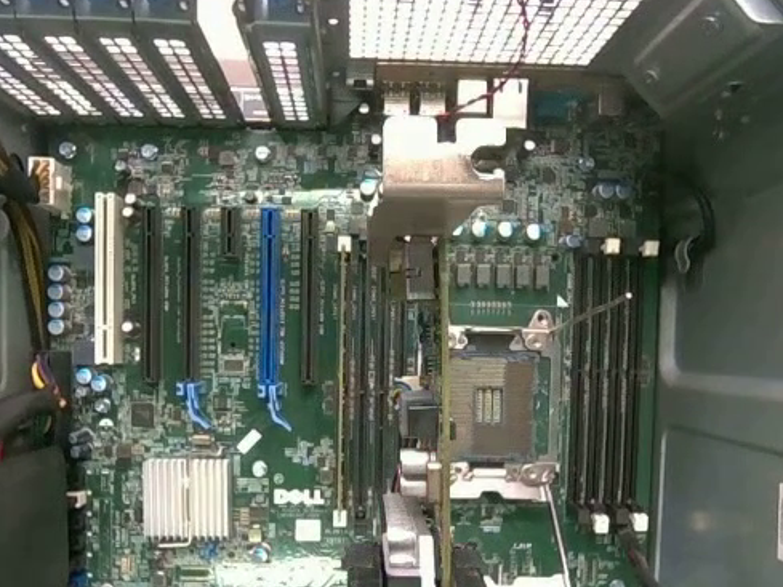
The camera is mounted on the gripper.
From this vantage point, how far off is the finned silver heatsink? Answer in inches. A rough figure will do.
about 13 in

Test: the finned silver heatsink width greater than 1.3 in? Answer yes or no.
yes

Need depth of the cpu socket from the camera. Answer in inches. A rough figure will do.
about 13 in

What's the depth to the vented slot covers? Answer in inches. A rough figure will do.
about 10 in

